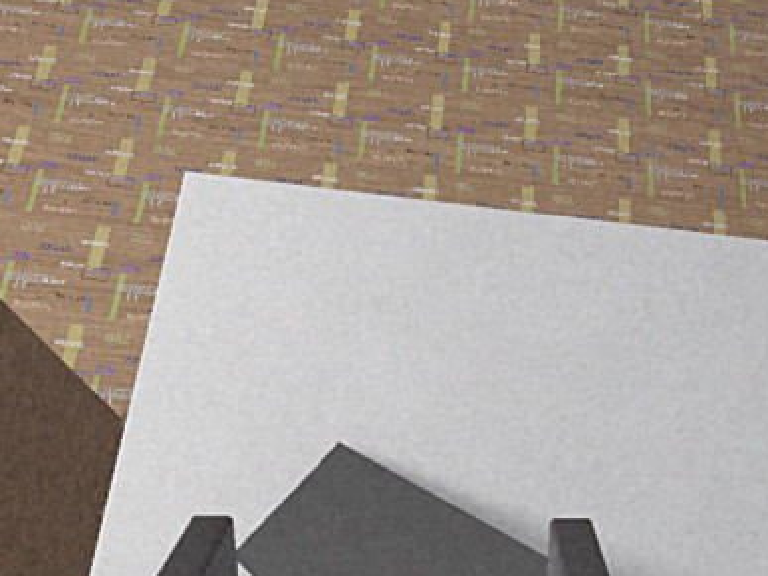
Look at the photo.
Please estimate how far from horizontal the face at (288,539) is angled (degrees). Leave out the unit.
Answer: 46
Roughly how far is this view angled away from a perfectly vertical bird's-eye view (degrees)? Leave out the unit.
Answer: 25
